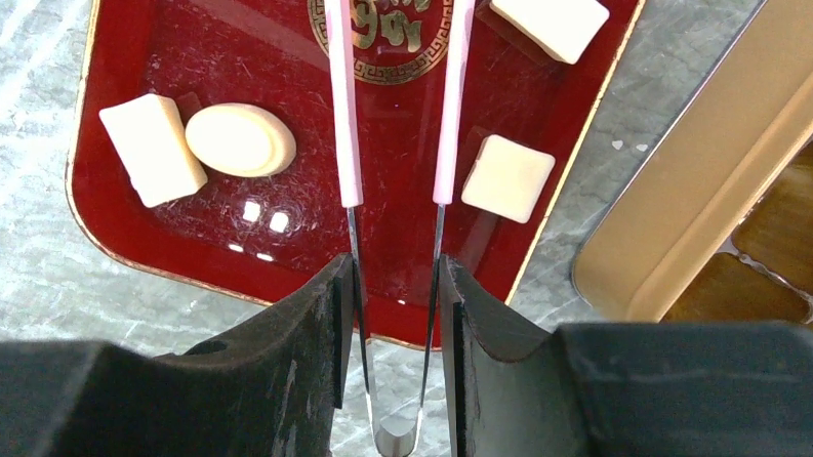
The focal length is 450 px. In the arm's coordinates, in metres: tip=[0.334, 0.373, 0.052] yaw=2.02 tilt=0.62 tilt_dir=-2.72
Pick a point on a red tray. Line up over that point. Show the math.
Red tray: pixel (209, 31)
Spot straight below the gripper: (400, 231)
Gap right in the image ≈ -0.068 m
Gap up in the image ≈ 0.077 m
Image right, in the arm's axes = (cos(yaw), sin(yaw)) = (cos(2.02), sin(2.02)) = (-0.434, 0.901)
Image up, in the arm's axes = (-sin(yaw), cos(yaw)) = (-0.901, -0.434)
Move = gap right × image right + gap up × image up = -0.068 × (-0.434, 0.901) + 0.077 × (-0.901, -0.434) = (-0.040, -0.095) m
New position = tip + move = (0.334, 0.373) + (-0.040, -0.095) = (0.294, 0.278) m
Length of the move = √((-0.040)² + (-0.095)²) = 0.103 m
Lined up before moving (within 0.02 m)? 0.103 ≥ 0.02, so no
